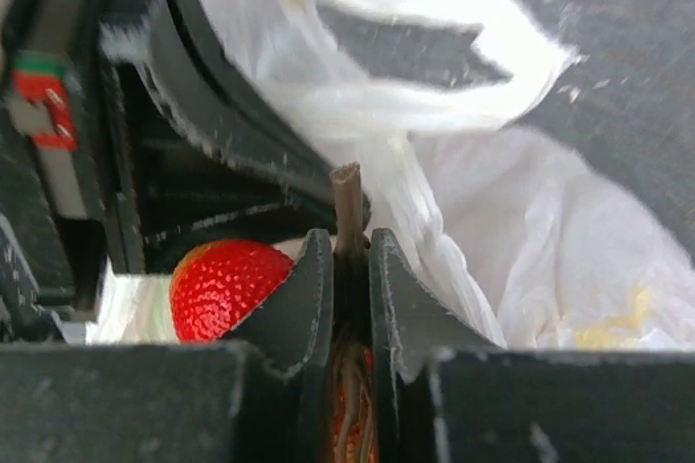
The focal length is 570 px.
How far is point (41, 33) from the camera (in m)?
0.104
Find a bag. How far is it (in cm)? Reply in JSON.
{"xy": [544, 255], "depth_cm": 30.0}
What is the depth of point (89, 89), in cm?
11.0
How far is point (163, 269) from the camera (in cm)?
18.3
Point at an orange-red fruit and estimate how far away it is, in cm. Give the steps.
Location: (229, 273)
Endpoints: (175, 327), (259, 243)
Size in pixels = √((259 − 175)² + (327 − 243)²) = 119 px
Actual size ≈ 3.0 cm
Distance = focal length × actual size / size in pixels = 570 × 3.0 / 119 = 14.4 cm
